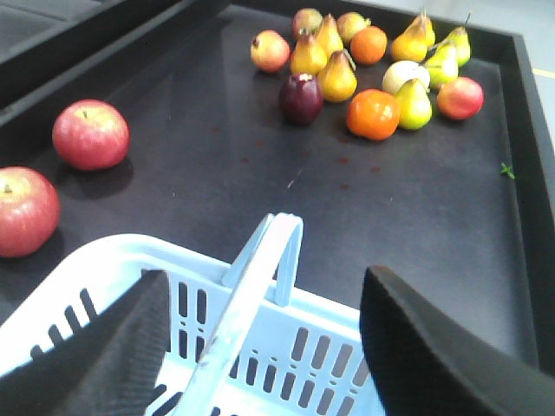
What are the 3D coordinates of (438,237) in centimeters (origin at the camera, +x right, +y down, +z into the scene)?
(22.7, 6.1, 57.1)

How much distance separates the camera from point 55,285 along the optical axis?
0.30 meters

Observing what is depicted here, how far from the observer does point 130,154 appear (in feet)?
2.10

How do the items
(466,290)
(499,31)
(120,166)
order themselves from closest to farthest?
1. (466,290)
2. (120,166)
3. (499,31)

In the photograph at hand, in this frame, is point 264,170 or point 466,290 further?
point 264,170

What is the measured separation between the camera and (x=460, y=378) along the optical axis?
6.8 cm

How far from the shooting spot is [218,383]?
160 millimetres

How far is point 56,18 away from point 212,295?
0.88 meters

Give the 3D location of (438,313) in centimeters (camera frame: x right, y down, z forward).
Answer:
(3.7, 2.6, 9.2)

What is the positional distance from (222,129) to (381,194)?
0.28m

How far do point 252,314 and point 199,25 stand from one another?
94.6 cm

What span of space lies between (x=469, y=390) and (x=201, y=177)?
56.9 cm

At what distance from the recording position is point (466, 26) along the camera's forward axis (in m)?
1.00

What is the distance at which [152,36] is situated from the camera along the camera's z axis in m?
0.82

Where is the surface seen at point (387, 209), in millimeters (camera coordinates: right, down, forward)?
(169, 26, 602)

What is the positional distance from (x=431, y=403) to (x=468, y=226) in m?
0.57

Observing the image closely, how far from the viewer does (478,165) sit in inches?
27.88

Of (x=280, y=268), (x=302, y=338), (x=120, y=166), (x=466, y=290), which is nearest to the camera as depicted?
(x=280, y=268)

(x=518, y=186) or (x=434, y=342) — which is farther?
(x=518, y=186)

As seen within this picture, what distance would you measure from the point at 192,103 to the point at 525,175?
54.9 cm

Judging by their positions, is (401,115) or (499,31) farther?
(499,31)

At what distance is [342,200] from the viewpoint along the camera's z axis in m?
0.61

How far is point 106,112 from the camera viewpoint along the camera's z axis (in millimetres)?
576
